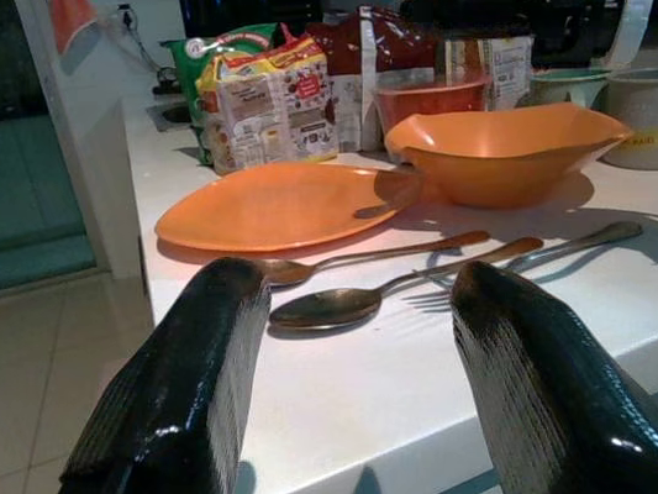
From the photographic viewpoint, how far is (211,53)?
0.63 meters

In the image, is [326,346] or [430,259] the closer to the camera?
[326,346]

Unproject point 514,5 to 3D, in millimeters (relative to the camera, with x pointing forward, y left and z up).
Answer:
(256, -95, 124)

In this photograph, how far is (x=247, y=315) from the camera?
0.08m

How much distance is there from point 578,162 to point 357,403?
25.7cm

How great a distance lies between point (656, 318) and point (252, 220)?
32.0 centimetres

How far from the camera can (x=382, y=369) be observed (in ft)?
0.82

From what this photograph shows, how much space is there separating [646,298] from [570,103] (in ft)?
0.88

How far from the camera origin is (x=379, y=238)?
38.9 cm

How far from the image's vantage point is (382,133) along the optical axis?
0.63 meters

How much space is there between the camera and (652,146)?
0.46m

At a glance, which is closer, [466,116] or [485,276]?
[485,276]

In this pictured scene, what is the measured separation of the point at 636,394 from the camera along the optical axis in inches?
2.46

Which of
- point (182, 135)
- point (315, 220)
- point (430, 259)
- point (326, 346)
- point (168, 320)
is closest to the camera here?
point (168, 320)

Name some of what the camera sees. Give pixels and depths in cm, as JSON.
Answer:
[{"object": "mugs", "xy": [648, 109], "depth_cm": 45.5}]

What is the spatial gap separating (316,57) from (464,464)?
19.35 inches

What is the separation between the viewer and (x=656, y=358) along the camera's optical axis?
0.845 feet

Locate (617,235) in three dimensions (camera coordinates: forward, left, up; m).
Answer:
(0.349, -0.200, 0.008)
